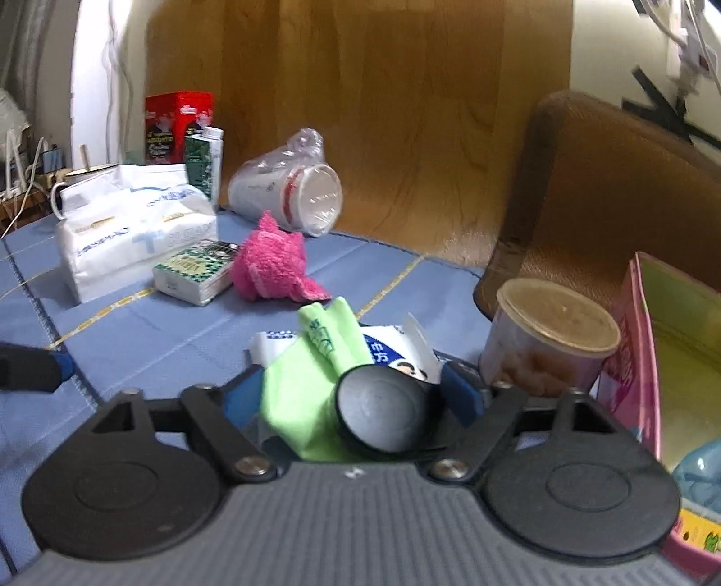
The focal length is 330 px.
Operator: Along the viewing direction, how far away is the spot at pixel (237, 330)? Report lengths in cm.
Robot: 22.1 cm
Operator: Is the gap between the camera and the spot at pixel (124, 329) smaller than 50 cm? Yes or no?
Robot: yes
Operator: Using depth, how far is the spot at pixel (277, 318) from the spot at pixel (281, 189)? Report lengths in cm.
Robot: 20.8 cm
